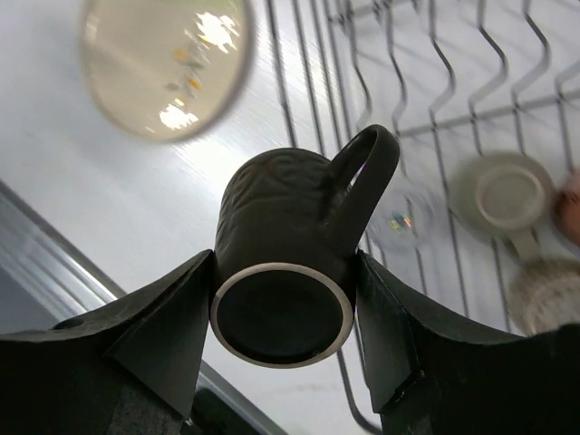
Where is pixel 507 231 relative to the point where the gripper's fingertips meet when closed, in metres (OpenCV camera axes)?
(0.147, -0.008, 0.089)

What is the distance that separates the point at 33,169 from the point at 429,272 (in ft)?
1.648

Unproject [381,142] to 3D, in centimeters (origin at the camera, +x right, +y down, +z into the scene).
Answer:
(3.2, -2.8, 13.6)

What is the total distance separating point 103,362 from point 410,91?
316 mm

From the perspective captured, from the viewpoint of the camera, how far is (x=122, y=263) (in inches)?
17.23

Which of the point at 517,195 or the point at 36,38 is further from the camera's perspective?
the point at 36,38

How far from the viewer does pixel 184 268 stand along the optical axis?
0.399 ft

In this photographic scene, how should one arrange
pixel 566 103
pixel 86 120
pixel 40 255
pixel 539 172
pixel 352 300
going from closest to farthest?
pixel 352 300 → pixel 539 172 → pixel 566 103 → pixel 86 120 → pixel 40 255

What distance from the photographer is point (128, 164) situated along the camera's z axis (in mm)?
418

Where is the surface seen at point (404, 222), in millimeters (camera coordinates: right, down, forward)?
(99, 6, 328)

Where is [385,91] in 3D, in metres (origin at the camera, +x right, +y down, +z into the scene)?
(0.080, -0.113, 0.321)

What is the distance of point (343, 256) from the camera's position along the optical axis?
125 mm

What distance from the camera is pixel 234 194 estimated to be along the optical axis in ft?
0.496

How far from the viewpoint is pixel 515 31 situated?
286 mm

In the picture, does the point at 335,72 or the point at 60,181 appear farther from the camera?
the point at 60,181

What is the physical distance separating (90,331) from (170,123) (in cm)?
35.7

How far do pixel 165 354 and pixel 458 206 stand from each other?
0.735 ft

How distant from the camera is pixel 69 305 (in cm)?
47.1

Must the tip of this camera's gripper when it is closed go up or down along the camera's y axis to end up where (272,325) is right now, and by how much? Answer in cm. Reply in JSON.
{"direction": "down", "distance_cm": 2.0}

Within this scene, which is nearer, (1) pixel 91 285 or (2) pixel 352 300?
(2) pixel 352 300

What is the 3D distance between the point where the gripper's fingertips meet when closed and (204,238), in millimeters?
267

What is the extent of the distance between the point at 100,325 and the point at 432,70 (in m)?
0.320

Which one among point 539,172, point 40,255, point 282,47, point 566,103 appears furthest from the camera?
point 40,255

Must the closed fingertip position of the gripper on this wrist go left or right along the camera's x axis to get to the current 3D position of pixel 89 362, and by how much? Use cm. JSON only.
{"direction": "left", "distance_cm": 3.1}

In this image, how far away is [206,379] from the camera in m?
0.415

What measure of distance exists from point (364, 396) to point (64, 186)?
438mm

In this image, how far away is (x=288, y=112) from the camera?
1.154 feet
